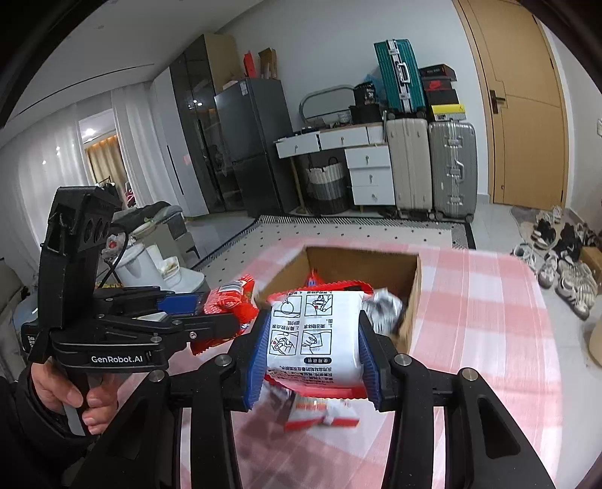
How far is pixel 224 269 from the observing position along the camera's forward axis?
6.227 ft

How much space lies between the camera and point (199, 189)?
3296 mm

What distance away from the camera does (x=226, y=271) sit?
1.858m

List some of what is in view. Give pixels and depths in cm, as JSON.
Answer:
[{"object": "laundry basket", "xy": [327, 184], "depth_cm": 222.4}, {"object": "dark fridge", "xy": [256, 143], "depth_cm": 231.5}]

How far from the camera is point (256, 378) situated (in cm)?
7.9

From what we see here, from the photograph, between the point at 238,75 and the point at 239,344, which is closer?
the point at 239,344

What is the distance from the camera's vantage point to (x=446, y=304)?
371mm

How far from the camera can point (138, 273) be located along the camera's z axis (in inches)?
25.97

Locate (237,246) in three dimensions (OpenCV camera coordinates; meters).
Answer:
(-0.731, -0.138, 2.268)

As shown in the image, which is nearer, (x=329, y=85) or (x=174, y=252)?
(x=174, y=252)

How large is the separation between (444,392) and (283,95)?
3.107 metres

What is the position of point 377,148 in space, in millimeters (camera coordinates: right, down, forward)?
(583, -958, 1767)

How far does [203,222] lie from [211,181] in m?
0.658

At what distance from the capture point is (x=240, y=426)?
25.2cm

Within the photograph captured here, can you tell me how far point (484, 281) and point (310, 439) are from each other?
44.3 cm

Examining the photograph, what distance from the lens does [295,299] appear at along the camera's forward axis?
11.7 cm

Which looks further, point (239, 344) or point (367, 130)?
point (367, 130)

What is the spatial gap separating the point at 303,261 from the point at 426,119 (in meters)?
1.892
